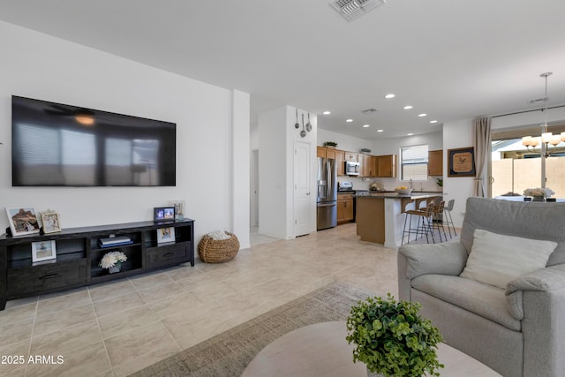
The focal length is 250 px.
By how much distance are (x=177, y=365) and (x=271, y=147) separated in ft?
14.2

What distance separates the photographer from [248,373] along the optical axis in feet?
2.92

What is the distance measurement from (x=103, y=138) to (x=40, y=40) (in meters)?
1.14

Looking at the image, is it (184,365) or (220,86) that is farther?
(220,86)

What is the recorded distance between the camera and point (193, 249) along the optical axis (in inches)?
137

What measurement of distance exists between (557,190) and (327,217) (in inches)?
184

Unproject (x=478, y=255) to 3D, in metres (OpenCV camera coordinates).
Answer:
(1.39, 0.47, 1.78)

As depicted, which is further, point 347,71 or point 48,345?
point 347,71

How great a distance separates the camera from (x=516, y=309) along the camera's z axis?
1261 millimetres

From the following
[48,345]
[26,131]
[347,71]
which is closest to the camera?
[48,345]

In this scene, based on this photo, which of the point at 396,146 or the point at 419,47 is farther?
the point at 396,146

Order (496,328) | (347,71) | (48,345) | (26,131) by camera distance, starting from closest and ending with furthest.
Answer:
(496,328) < (48,345) < (26,131) < (347,71)

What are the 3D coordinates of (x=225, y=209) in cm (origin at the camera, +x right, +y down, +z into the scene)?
(-96, 36, 425)

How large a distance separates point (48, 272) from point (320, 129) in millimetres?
6433

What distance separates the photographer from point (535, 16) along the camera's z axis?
94.2 inches

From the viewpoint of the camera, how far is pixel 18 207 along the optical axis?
2570mm

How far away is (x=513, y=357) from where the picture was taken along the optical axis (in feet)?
4.16

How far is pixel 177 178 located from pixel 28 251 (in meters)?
1.73

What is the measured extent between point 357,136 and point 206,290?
7157 mm

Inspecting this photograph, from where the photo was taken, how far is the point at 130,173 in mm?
3215

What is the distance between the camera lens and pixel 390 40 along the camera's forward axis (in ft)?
9.16

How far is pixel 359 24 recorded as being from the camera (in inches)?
99.7

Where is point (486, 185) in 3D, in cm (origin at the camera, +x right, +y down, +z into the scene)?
(479, -6, 588)
